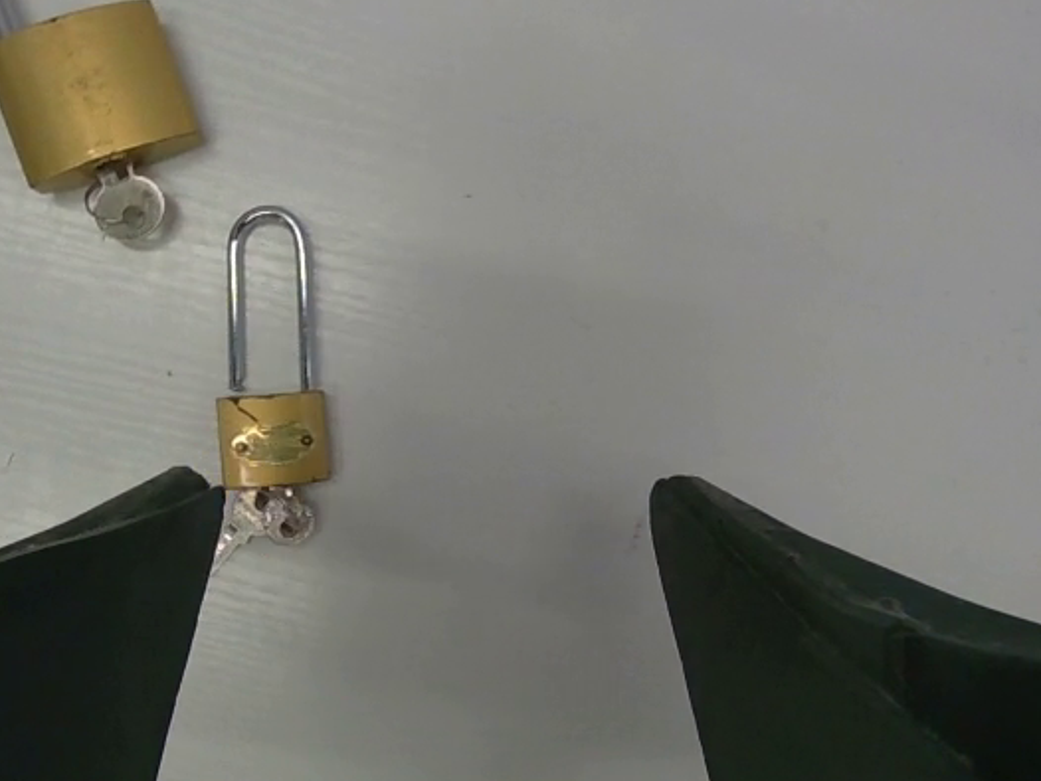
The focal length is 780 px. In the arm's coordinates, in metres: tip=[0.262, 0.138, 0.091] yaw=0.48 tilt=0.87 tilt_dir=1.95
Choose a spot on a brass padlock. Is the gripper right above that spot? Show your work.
Brass padlock: at (274, 435)
Going straight down, the gripper lands at: (405, 450)
Gap right in the picture ≈ -0.038 m
Gap up in the picture ≈ 0.005 m
Picture right, in the arm's axes = (cos(yaw), sin(yaw)) = (cos(0.48), sin(0.48)) = (0.887, 0.462)
Picture up, in the arm's axes = (-sin(yaw), cos(yaw)) = (-0.462, 0.887)
Move = gap right * picture right + gap up * picture up = -0.038 * (0.887, 0.462) + 0.005 * (-0.462, 0.887) = (-0.036, -0.013) m
New position = tip + move = (0.262, 0.138) + (-0.036, -0.013) = (0.226, 0.125) m
Length of the move = sqrt((-0.036)^2 + (-0.013)^2) = 0.038 m
Lined up (within 0.02 m)? 0.038 >= 0.02, so no
